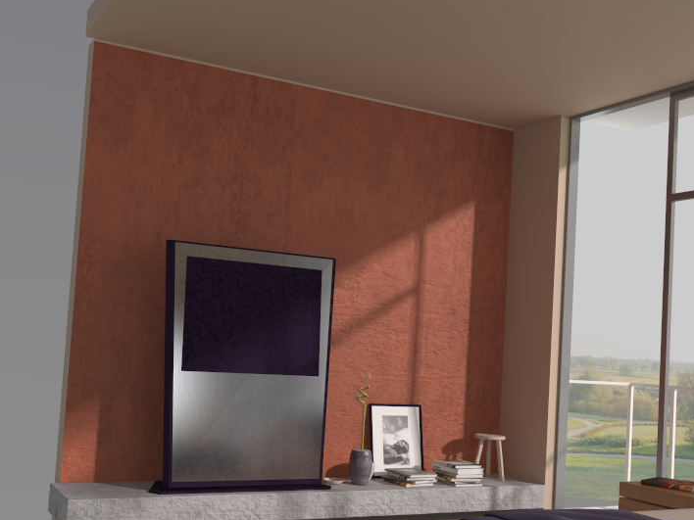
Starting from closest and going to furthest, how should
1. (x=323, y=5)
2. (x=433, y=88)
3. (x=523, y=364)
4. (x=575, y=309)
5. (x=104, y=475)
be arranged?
(x=323, y=5) < (x=104, y=475) < (x=433, y=88) < (x=523, y=364) < (x=575, y=309)

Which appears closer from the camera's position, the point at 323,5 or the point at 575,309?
the point at 323,5

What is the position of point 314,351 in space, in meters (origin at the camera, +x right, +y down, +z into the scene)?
(-0.22, 0.62, 5.90)

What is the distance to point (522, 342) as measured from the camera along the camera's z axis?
700 centimetres

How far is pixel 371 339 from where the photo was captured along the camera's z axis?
662 centimetres

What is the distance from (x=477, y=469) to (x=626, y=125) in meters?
3.03

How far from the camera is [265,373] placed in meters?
5.71

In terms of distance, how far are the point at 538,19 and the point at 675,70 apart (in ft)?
4.22

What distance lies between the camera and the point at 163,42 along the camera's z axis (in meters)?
5.77

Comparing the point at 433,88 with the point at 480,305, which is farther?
the point at 480,305

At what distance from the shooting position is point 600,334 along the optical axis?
75.2 ft

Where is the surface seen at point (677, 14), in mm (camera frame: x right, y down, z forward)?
(1809, -1343, 4798)

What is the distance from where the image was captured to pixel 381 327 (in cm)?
667

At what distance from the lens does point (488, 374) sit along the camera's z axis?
7.12 m

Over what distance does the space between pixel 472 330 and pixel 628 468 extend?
5.58 ft

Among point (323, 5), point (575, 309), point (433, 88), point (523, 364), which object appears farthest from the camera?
point (575, 309)

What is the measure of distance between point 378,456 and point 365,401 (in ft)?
1.39

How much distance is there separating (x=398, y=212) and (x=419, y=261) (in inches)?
16.9

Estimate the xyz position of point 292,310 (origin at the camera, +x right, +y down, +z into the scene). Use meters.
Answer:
(-0.37, 0.35, 5.86)

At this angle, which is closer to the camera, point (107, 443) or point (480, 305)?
point (107, 443)

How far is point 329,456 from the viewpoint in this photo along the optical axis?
6389 millimetres

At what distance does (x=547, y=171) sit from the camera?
22.8ft

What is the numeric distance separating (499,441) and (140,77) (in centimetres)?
378
